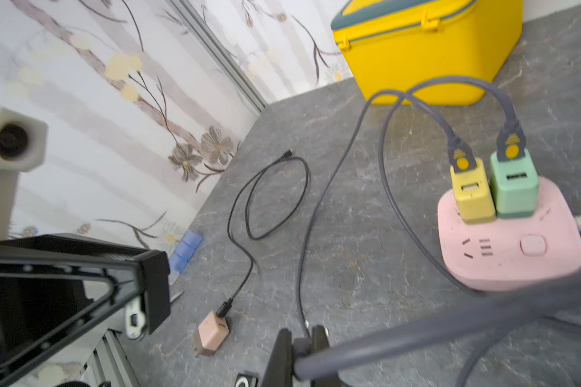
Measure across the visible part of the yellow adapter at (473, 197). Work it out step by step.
Physical size ~ 4.8 cm
Edges: (466, 170), (480, 223)
Size in the image = sqrt((480 - 466)**2 + (223 - 170)**2) = 55 px
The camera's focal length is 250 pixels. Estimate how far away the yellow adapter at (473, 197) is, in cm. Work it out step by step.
Distance = focal length * physical size / size in the image = 250 * 4.8 / 55 = 21.8 cm
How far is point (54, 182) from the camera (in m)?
0.53
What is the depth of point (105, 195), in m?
0.59
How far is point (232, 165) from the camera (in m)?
0.73
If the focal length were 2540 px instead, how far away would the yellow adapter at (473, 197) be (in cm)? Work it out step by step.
Distance = focal length * physical size / size in the image = 2540 * 4.8 / 55 = 221.7 cm
